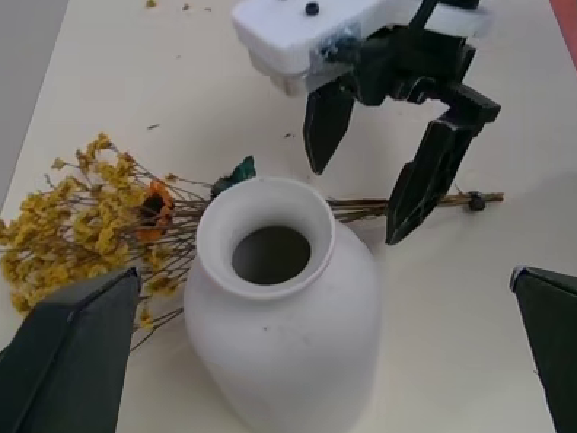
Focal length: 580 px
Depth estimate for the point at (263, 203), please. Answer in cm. Approx. 20.0 centimeters.
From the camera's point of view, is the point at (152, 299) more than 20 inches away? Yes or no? No.
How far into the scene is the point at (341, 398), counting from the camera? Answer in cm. Approx. 23.8 centimeters.
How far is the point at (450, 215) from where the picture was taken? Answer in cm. Approx. 33.6 centimeters.
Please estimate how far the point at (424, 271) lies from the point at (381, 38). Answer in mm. Approx. 133 millimeters.
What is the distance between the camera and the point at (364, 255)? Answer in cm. Approx. 22.3 centimeters.
